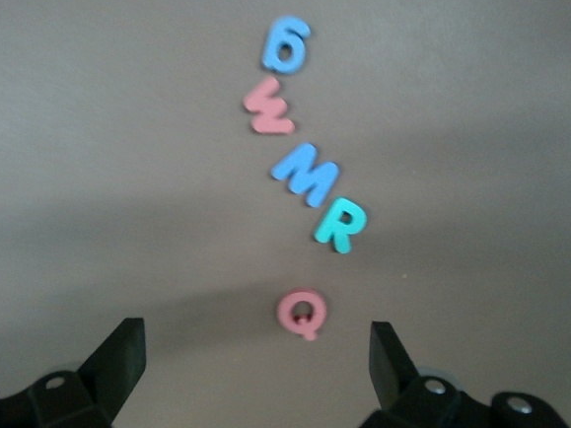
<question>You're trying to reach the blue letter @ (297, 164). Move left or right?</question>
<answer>right</answer>
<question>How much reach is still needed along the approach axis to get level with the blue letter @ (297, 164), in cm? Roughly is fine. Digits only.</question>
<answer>9</answer>
